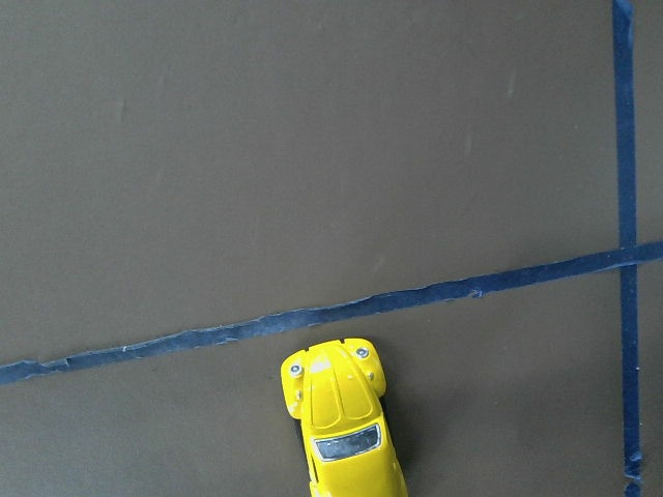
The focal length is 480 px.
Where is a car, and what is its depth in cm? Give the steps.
Pixel: (333, 380)
Endpoints: (299, 432), (384, 415)
Size in the image = √((384 - 299)² + (432 - 415)²) = 87 px
Real size ≈ 3.9 cm
Depth = focal length × real size / size in the image = 480 × 3.9 / 87 = 21.5 cm
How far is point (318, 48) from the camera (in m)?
0.209
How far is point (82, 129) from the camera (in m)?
0.203
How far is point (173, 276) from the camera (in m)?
0.220
